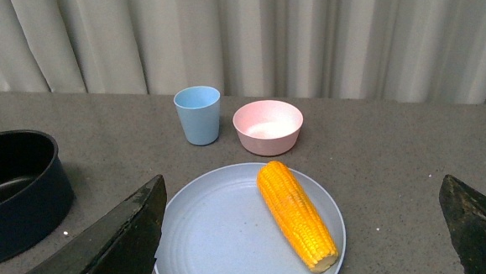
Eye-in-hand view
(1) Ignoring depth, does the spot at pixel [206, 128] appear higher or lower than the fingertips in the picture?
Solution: higher
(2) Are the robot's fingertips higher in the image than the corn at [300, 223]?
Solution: yes
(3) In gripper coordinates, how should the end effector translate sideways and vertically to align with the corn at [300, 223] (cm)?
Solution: right: 2.7 centimetres, down: 23.2 centimetres
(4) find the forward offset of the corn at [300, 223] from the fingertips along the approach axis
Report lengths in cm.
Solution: about 18.5 centimetres
